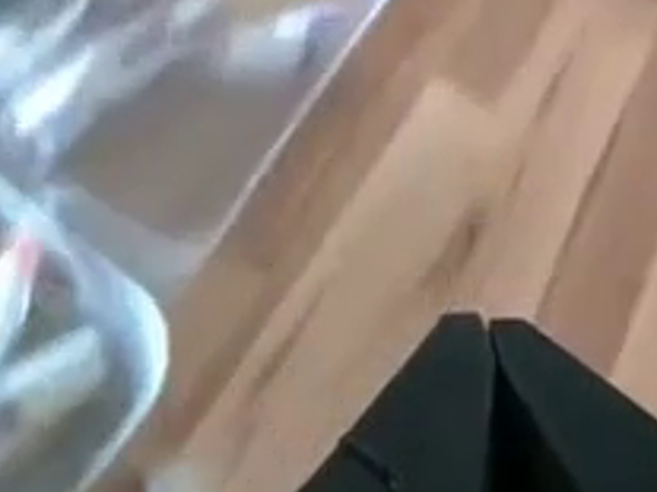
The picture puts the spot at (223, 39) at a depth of 41 centimetres.
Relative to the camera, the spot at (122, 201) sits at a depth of 39 centimetres.
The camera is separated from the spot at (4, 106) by 31 centimetres.
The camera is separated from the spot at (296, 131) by 44 centimetres.
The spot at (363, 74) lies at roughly 47 centimetres from the camera.
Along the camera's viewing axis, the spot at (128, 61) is 36 centimetres out.
